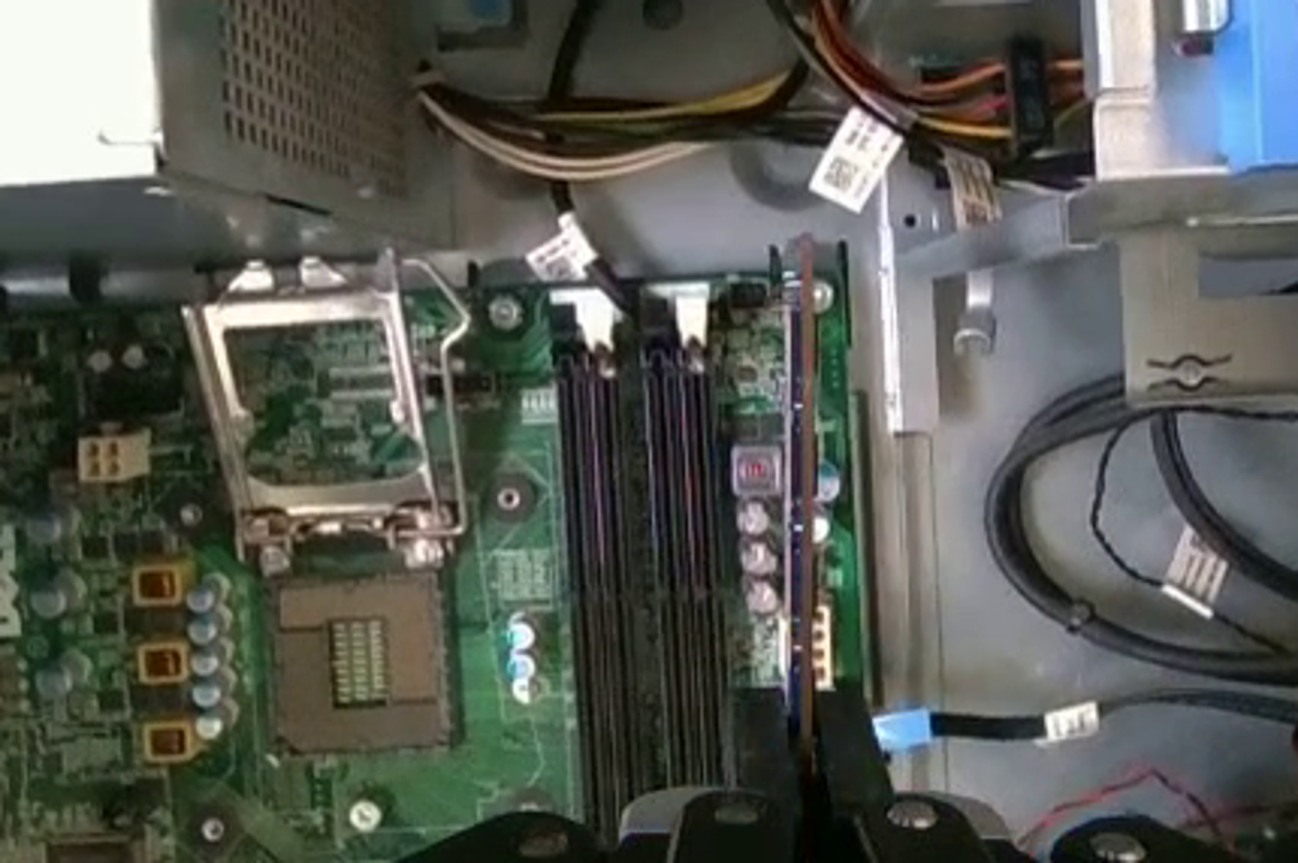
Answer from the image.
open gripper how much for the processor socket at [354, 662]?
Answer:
4.0 centimetres
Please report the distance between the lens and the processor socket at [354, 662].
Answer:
28.0 centimetres
